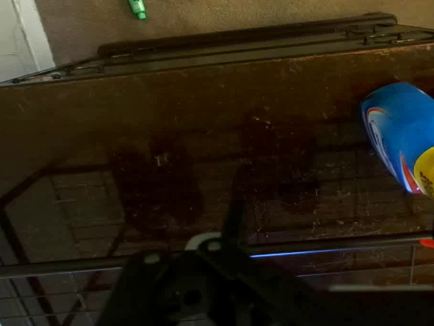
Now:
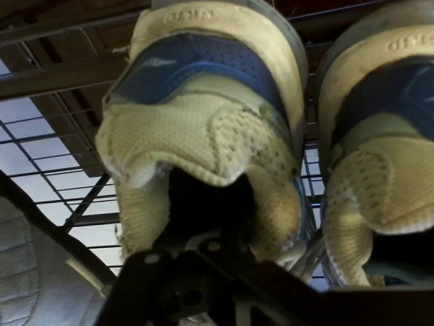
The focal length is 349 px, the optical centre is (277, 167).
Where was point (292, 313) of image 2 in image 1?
on the gripper
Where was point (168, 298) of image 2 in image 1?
on the gripper
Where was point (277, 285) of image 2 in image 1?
on the gripper
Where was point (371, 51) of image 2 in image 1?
out of view
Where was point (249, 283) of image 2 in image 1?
on the gripper
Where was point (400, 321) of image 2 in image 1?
on the gripper
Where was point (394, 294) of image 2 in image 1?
on the gripper
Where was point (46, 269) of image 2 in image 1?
out of view
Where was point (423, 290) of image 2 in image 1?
on the gripper
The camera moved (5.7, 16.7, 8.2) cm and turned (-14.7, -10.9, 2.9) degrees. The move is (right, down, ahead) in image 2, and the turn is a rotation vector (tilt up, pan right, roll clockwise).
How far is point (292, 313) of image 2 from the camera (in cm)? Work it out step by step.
Match in image 1: it moves with the camera, so can't triangulate
Depth ≈ 8.0 cm
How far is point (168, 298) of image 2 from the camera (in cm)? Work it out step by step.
Match in image 1: it moves with the camera, so can't triangulate
Depth ≈ 10.8 cm
